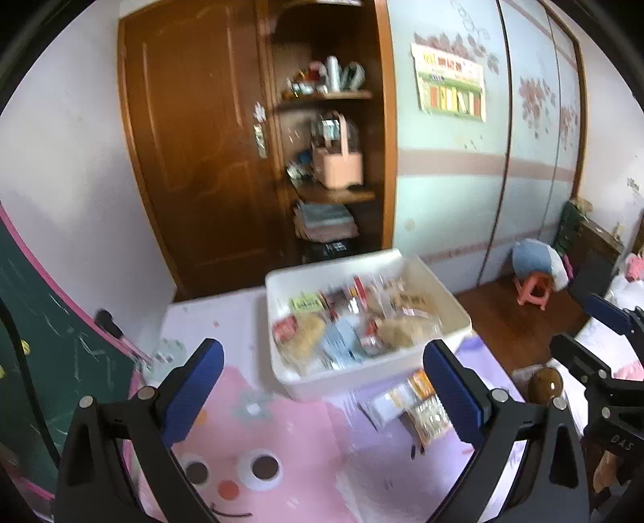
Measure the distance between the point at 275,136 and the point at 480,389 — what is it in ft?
4.814

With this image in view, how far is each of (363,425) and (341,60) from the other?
1.312 meters

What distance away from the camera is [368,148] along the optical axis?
0.912 m

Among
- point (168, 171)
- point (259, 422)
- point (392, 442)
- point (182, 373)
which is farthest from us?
point (168, 171)

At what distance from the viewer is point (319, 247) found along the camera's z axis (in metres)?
1.284

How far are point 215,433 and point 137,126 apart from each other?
5.186 ft

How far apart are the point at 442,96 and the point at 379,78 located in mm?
293

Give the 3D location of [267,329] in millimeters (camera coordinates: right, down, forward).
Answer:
(-108, 116, 490)

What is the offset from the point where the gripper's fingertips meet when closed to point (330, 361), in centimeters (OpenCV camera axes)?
(1.7, 10.3, 23.9)

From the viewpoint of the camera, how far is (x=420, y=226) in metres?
1.066

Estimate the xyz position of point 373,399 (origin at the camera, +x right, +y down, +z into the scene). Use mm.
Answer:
(80, 190, 331)

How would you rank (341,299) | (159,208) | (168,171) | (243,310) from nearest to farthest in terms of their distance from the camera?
(341,299), (243,310), (168,171), (159,208)

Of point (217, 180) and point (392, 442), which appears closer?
point (392, 442)

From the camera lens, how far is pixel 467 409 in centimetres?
6.3

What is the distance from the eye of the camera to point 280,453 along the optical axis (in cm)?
28.8

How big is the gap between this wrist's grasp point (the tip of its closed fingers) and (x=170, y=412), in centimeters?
8.6

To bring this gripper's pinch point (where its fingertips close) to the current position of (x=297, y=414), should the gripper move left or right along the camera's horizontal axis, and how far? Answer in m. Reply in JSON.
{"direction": "left", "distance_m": 0.035}

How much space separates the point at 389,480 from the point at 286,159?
4.860 ft

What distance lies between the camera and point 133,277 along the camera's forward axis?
104.8cm

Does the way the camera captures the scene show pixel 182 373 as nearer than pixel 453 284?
Yes

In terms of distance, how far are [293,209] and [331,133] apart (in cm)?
69.7

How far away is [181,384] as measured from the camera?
0.232 ft

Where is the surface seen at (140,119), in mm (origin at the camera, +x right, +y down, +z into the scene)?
(-1048, -898, 946)

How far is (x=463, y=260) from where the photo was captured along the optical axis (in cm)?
128.6

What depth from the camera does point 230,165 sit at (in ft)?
4.223

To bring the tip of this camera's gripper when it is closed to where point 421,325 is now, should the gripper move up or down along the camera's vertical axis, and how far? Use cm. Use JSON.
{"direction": "down", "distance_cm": 4.3}

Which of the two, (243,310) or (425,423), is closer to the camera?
(425,423)
